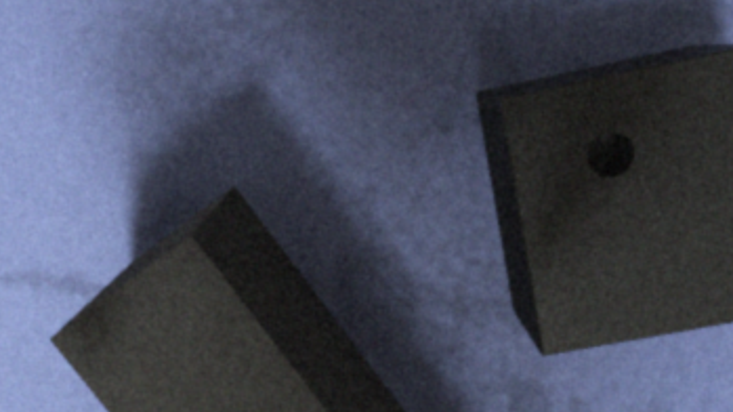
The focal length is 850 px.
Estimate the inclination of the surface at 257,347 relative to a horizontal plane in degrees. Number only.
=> 1
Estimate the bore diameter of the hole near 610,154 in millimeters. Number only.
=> 11
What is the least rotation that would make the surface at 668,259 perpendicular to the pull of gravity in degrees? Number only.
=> 0
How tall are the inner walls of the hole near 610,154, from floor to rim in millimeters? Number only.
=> 14
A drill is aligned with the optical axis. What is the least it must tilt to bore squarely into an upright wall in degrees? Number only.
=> 80
